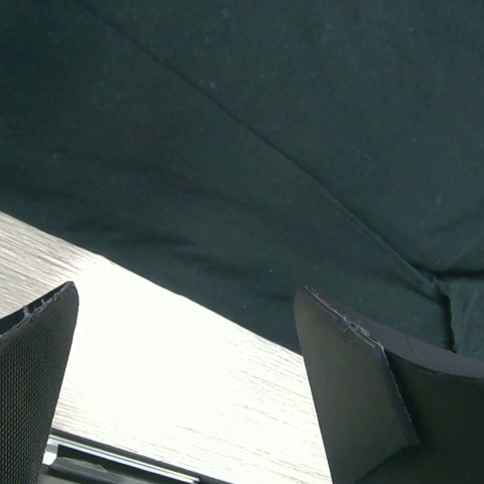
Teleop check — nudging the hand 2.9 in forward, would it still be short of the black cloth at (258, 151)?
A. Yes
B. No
A
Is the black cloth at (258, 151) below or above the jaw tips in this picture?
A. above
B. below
A
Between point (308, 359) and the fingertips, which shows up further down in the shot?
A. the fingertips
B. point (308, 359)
B
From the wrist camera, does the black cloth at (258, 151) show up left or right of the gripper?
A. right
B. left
A
